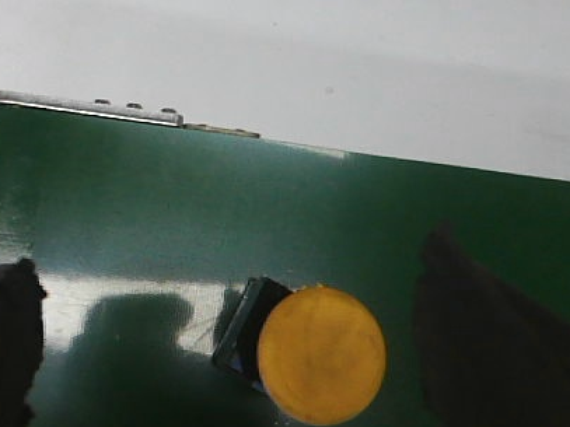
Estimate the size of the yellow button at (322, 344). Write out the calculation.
True span ≈ 3.7 cm
Endpoints: (322, 286), (322, 424)
Apparent span = 424 - 286 = 138 px
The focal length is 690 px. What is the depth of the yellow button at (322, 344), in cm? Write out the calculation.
Depth = focal length × true span / apparent span = 690 × 3.7 / 138 = 18.5 cm
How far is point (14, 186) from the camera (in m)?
0.270
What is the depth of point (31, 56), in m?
0.350
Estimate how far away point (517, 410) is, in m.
0.088
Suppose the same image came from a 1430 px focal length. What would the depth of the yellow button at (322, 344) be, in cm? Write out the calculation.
Depth = focal length × true span / apparent span = 1430 × 3.7 / 138 = 38.3 cm
